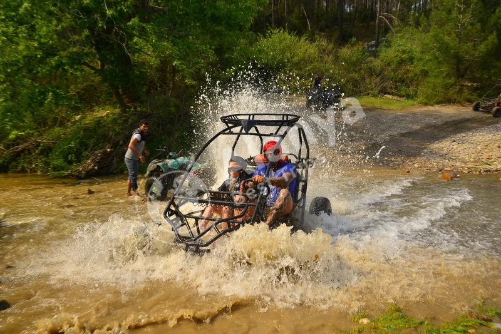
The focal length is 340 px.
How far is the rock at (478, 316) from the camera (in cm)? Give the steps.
Opposite edges: (467, 314), (492, 320)
Physical size ≈ 25.4 cm
Size in the image = sqrt((492 - 467)^2 + (320 - 314)^2) = 26 px
Depth = focal length * physical size / size in the image = 340 * 25.4 / 26 = 332.2 cm
